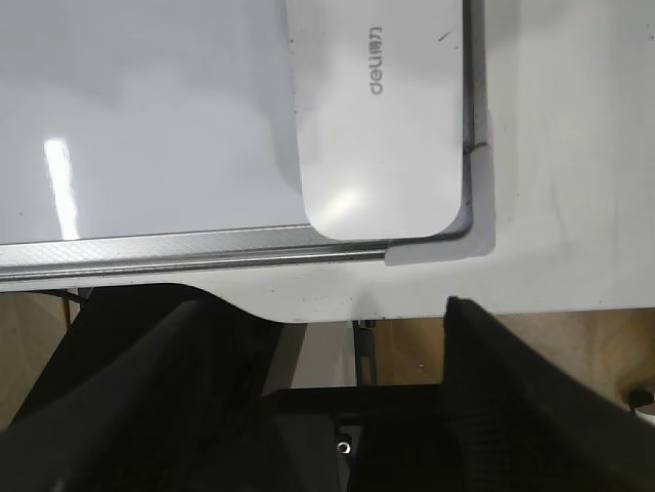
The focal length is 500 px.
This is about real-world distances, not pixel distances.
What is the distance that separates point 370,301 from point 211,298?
0.082 meters

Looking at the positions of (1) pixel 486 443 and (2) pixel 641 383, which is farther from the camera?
(2) pixel 641 383

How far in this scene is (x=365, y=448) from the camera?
24.3 cm

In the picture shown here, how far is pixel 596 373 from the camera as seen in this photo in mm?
1253

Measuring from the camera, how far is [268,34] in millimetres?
211

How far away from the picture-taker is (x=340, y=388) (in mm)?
282

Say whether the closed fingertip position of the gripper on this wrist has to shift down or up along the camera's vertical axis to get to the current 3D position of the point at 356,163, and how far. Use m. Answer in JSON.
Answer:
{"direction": "up", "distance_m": 0.049}

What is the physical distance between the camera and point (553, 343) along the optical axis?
124.6 centimetres

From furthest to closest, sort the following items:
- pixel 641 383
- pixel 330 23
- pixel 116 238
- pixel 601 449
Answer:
pixel 641 383
pixel 116 238
pixel 330 23
pixel 601 449

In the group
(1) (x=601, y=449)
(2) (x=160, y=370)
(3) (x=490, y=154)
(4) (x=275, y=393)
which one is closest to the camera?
(1) (x=601, y=449)

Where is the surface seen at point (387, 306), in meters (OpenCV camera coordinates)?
(0.028, 0.039, 0.244)

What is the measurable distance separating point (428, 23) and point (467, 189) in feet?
0.232

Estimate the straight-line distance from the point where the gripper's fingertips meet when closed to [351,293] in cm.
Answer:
12.3

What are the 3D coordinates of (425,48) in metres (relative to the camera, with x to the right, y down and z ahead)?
(0.033, -0.062, 0.175)

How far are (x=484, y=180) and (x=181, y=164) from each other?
0.434 feet

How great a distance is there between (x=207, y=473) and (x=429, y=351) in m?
0.949

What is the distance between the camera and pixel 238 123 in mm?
220

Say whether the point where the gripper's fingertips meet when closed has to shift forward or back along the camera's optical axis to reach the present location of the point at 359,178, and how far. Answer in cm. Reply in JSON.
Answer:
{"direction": "forward", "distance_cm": 6.9}

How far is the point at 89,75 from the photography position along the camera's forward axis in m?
0.220

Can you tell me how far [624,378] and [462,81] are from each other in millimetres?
1337

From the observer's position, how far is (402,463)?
223 mm

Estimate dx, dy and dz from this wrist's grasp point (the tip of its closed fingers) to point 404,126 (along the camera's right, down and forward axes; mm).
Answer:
(28, -62, 61)

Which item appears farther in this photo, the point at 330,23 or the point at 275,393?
the point at 275,393

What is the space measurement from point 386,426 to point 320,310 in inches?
2.62

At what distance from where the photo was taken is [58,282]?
241 millimetres

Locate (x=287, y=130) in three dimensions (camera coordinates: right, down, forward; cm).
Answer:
(-1.9, -4.2, 21.9)
